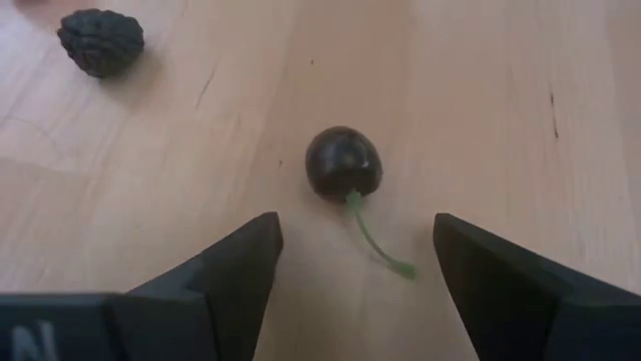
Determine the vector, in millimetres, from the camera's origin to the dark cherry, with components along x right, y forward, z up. [8, 98, 4]
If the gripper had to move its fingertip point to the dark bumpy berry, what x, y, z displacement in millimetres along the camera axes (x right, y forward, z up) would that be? [-88, 4, 66]
